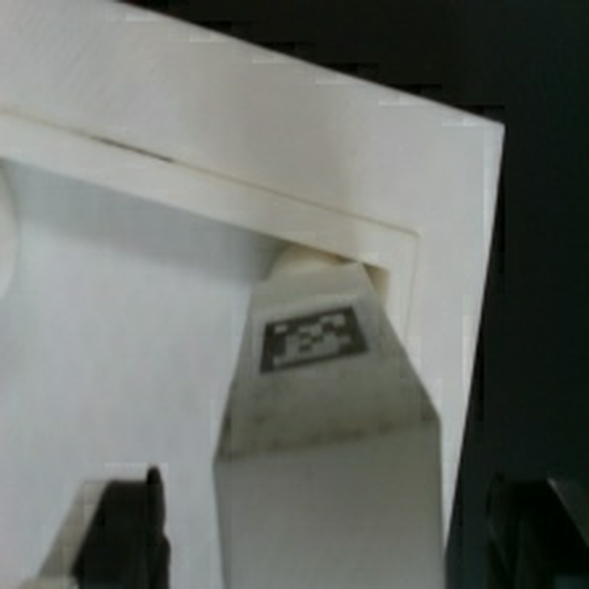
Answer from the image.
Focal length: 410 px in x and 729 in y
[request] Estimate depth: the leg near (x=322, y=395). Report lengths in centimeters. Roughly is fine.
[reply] 7 cm
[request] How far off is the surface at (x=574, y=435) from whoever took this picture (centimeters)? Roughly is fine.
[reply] 16 cm
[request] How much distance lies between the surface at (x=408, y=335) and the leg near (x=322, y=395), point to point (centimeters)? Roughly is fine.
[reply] 6 cm
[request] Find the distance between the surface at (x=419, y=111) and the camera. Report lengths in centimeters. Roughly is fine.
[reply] 11 cm
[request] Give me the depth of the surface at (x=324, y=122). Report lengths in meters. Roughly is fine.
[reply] 0.11 m
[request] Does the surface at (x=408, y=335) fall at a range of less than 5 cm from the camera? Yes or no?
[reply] no
